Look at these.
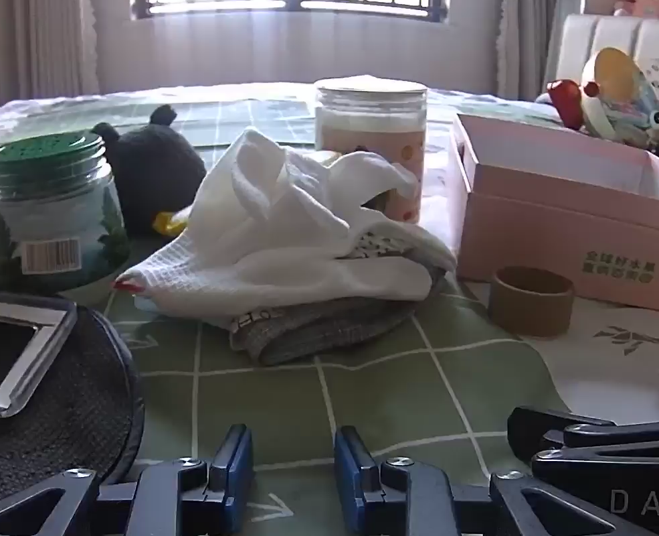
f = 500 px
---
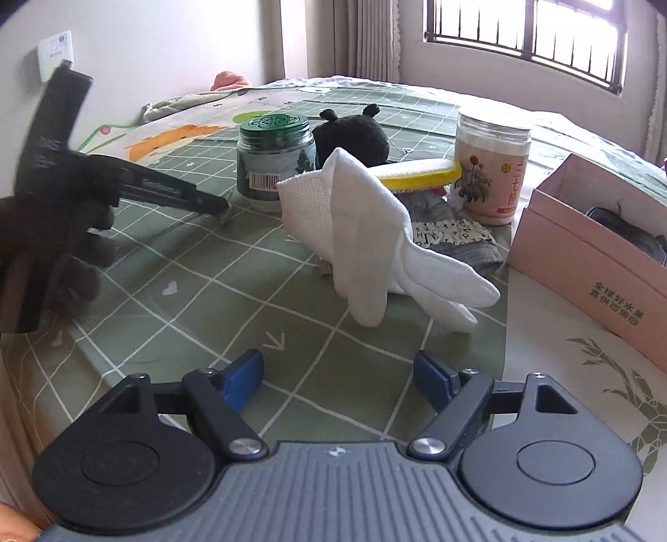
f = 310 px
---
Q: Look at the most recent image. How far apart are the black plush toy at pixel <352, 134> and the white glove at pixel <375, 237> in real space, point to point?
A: The distance is about 0.210 m.
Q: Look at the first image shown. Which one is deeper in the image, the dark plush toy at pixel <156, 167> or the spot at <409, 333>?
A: The dark plush toy at pixel <156, 167> sits farther back.
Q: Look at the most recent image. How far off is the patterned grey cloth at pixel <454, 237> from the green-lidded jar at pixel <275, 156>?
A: 0.160 m or so.
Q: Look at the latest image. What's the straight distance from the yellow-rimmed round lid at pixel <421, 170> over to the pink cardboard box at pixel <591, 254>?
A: Somewhere around 0.141 m.
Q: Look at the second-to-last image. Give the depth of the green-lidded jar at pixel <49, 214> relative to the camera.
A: Roughly 0.203 m.
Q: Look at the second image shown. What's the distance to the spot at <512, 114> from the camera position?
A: Around 0.733 m.
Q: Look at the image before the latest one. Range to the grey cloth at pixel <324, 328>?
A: The depth is 0.206 m.
